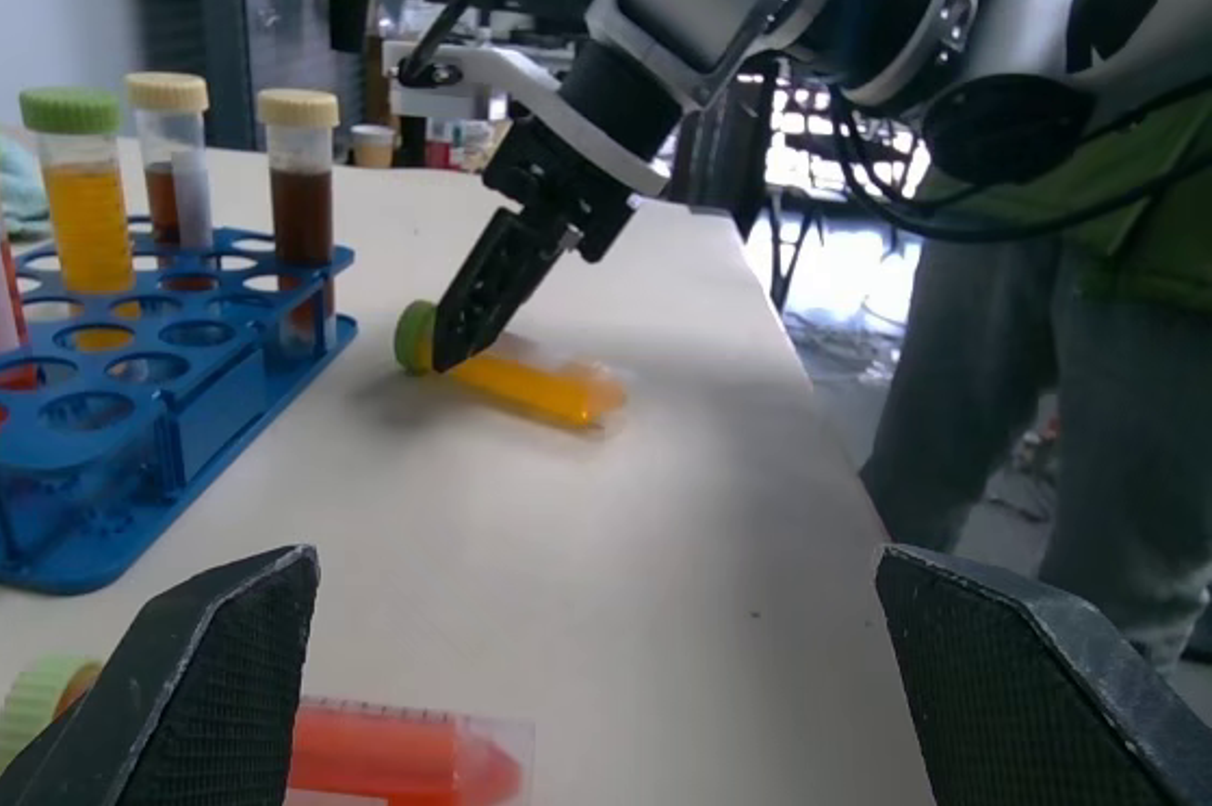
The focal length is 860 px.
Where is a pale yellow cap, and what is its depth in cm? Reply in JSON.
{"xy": [159, 92], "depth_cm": 37.2}
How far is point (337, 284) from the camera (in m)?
0.513
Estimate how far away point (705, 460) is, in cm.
36.7
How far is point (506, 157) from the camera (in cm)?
35.3
